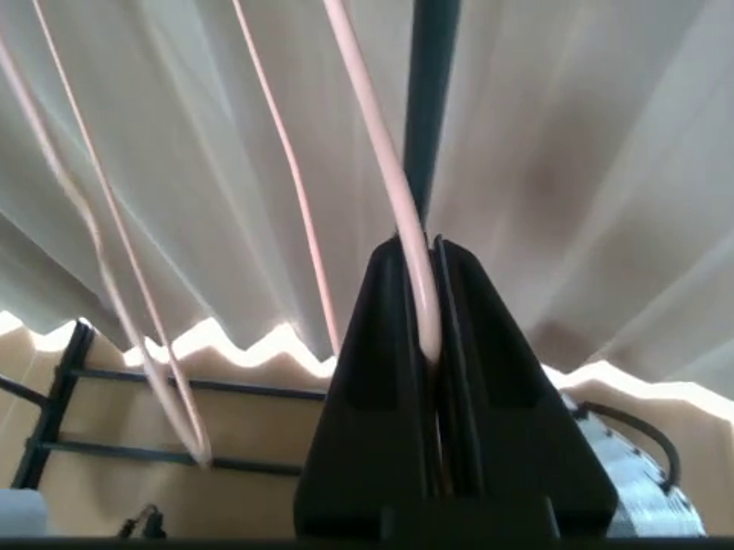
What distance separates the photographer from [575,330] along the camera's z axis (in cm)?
99.0

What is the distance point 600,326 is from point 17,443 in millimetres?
1213

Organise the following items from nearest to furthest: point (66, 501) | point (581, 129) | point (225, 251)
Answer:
point (581, 129) → point (225, 251) → point (66, 501)

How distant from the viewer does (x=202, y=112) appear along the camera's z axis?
1.625 feet

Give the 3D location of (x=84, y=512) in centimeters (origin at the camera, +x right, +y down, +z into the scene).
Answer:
(-55.7, 46.9, 98.7)

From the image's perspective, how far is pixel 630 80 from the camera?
0.483 meters

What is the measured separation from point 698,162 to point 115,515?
115.7cm

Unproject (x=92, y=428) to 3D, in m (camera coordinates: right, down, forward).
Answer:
(-0.578, 0.324, 1.056)

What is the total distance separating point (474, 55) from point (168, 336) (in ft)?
2.854

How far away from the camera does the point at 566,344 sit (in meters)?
1.037

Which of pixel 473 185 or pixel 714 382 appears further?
pixel 714 382

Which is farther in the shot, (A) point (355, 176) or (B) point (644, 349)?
(B) point (644, 349)

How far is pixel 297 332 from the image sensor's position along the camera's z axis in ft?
3.597

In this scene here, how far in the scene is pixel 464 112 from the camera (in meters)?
0.508

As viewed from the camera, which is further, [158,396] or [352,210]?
[158,396]

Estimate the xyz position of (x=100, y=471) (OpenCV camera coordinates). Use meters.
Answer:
(-0.544, 0.400, 1.020)

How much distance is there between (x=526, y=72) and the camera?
1.522ft

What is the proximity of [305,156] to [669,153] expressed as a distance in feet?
1.409

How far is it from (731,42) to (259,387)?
3.203ft

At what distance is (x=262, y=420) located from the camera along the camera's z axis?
1064mm

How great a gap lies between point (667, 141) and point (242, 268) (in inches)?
24.28

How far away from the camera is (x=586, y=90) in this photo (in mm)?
491

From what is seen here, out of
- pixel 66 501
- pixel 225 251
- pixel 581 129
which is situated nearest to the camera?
pixel 581 129
